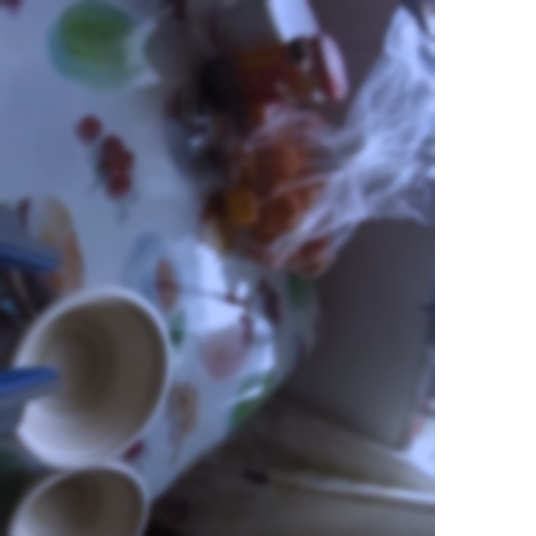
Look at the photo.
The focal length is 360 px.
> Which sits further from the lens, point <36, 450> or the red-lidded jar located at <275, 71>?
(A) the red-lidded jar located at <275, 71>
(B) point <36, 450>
(A) the red-lidded jar located at <275, 71>
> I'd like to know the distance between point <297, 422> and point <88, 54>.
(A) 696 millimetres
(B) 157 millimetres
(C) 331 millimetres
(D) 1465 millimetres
(A) 696 millimetres
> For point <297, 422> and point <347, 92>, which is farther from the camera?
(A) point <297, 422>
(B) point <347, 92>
(A) point <297, 422>
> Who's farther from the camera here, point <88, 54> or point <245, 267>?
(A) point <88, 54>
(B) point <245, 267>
(B) point <245, 267>
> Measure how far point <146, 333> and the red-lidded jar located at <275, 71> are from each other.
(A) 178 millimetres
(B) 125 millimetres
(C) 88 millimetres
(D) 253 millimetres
(D) 253 millimetres
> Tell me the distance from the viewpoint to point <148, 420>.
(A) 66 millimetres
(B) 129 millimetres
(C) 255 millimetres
(C) 255 millimetres
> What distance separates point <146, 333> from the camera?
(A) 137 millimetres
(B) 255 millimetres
(B) 255 millimetres
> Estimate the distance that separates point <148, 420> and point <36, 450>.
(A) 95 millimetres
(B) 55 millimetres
(A) 95 millimetres
